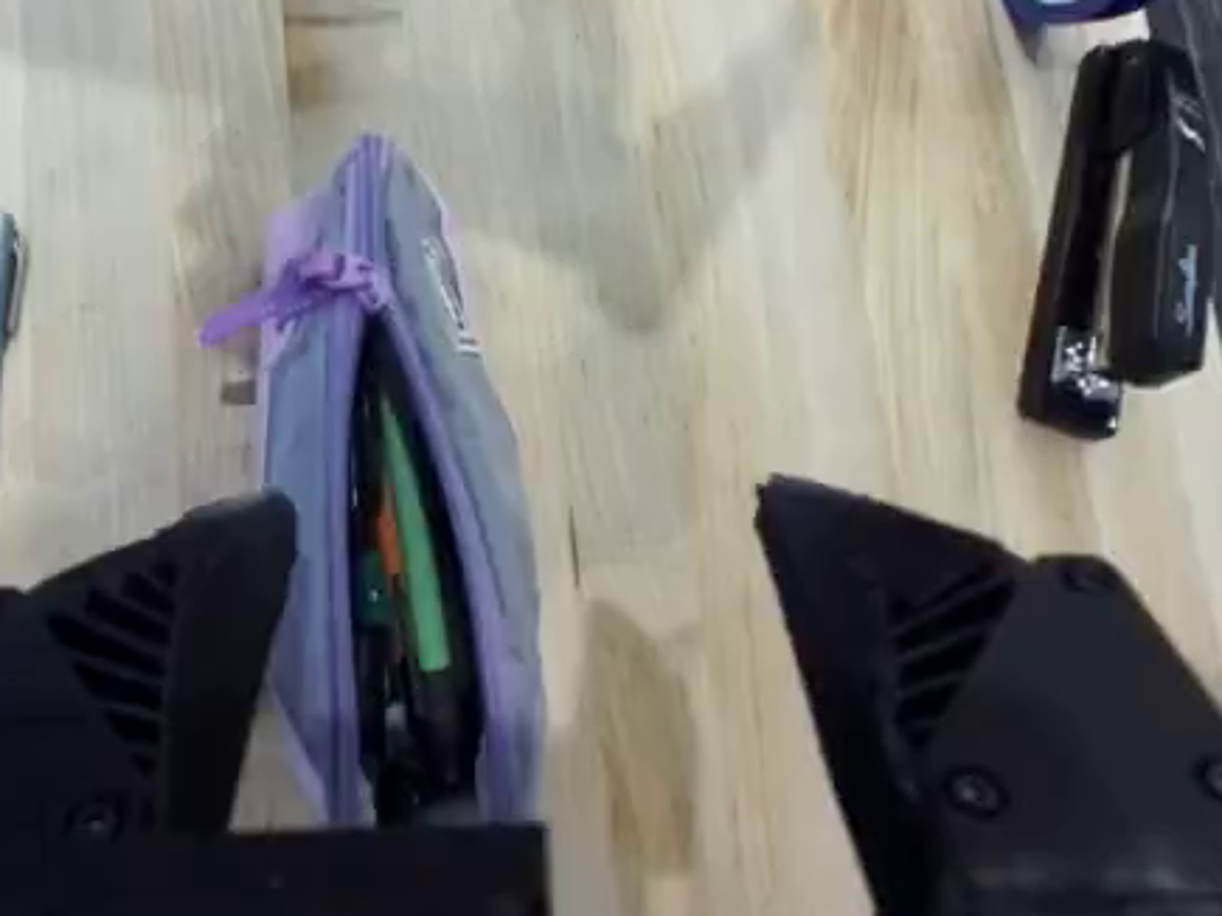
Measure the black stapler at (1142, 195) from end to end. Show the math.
True size ~ 17.4 cm
Endpoints: (1098, 437), (1171, 45)
Size in pixels = sqrt((1171 - 1098)**2 + (437 - 45)**2) = 399 px
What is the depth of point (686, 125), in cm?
42.3
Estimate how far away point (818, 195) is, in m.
0.43
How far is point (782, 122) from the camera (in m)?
0.43
